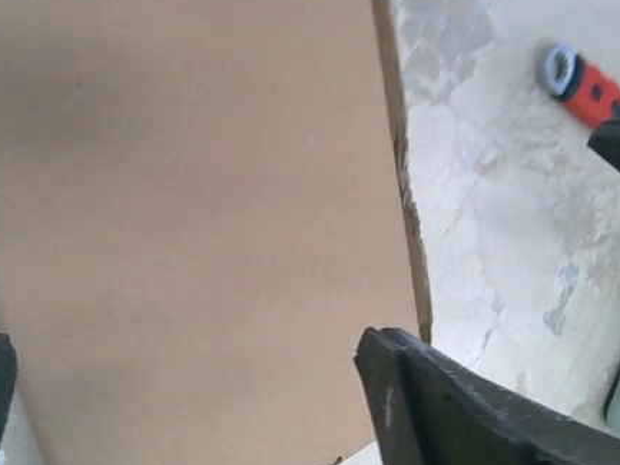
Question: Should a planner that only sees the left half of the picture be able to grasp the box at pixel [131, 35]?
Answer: yes

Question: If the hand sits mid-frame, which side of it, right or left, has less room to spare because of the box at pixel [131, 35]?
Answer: left

